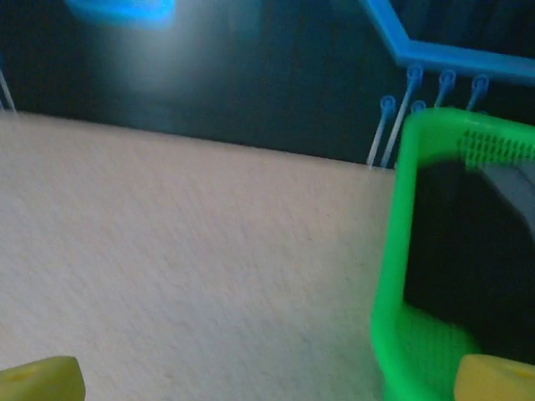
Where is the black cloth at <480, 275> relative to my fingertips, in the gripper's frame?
Right 18.0 cm, down 9.7 cm and forward 19.9 cm.
